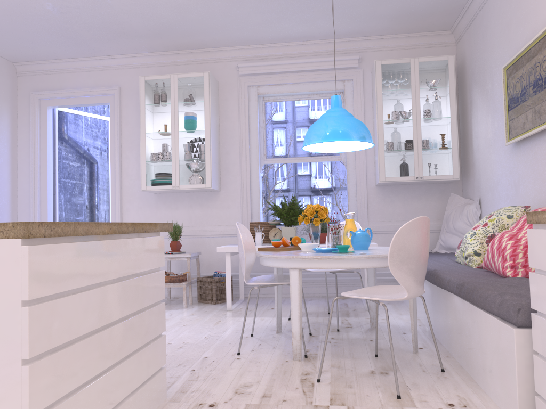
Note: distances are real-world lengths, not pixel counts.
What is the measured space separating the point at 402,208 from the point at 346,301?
125 centimetres

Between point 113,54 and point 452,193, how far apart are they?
4.25 meters

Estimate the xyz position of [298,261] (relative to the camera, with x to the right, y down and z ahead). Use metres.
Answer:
(0.15, 0.34, 2.83)

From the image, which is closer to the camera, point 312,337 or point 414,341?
point 414,341

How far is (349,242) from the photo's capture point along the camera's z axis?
344 centimetres

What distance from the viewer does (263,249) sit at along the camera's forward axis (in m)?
3.44

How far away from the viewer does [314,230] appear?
3524mm

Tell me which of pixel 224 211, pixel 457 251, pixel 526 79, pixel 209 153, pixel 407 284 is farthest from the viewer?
pixel 224 211

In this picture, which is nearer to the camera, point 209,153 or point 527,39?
point 527,39

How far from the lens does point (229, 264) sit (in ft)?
14.9

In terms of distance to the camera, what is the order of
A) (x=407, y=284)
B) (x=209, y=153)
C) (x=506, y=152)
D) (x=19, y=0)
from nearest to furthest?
1. (x=407, y=284)
2. (x=506, y=152)
3. (x=19, y=0)
4. (x=209, y=153)

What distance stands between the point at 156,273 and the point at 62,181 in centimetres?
463

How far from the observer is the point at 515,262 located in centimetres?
257

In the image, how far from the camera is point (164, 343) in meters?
2.26

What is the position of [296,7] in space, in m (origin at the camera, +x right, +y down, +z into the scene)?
(0.23, -1.92, 4.61)

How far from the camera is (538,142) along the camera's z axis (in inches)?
129

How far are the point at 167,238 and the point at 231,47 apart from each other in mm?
2386

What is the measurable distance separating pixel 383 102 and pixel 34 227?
168 inches

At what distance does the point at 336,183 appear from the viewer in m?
8.74

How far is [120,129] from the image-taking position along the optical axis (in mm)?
5759

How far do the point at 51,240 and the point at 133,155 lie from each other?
14.8 feet

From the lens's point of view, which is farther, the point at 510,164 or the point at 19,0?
the point at 19,0

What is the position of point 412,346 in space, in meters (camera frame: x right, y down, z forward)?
(0.91, 0.93, 3.09)
